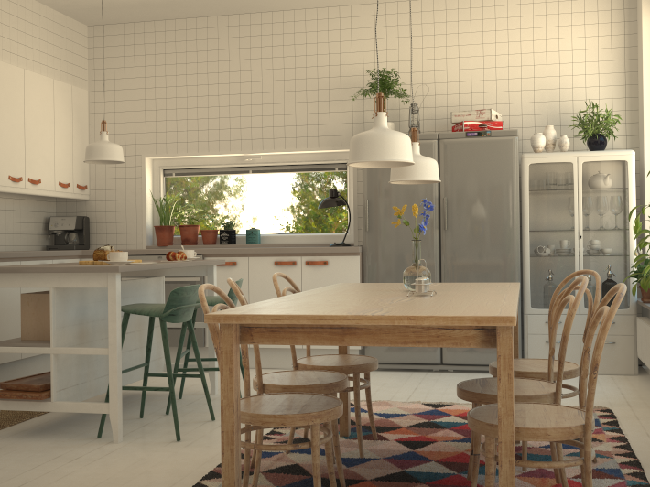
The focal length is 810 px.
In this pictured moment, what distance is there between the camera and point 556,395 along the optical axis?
2871 mm

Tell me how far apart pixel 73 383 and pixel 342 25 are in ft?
12.3

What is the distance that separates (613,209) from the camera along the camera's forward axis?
569cm

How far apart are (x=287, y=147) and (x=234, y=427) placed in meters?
4.50

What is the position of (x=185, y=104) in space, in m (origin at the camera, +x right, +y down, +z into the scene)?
(-1.19, -1.18, 6.95)

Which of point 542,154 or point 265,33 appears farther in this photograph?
point 265,33

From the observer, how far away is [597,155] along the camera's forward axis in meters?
5.71

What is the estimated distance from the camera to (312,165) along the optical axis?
6869 millimetres

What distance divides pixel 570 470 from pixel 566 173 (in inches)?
114

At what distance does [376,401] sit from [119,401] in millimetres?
1579

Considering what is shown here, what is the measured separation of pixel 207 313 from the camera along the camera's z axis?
2.64 metres

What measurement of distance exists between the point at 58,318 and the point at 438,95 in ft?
11.7

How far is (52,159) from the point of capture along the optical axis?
6.61 m

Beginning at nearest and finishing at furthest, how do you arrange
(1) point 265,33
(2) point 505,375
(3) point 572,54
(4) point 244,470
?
(2) point 505,375
(4) point 244,470
(3) point 572,54
(1) point 265,33

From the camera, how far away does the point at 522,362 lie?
3586mm

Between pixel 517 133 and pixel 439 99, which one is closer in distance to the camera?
pixel 517 133

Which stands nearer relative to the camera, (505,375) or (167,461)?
(505,375)

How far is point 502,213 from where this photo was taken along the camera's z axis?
5.81 meters

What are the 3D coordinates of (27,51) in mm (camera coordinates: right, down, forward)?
(-2296, -1479, 6305)

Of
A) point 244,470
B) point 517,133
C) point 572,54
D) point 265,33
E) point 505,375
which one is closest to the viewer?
point 505,375

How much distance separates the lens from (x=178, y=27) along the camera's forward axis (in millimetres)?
6965

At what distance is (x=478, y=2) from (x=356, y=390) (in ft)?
12.8

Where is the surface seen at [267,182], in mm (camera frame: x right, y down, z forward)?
(-489, -522, 6967)
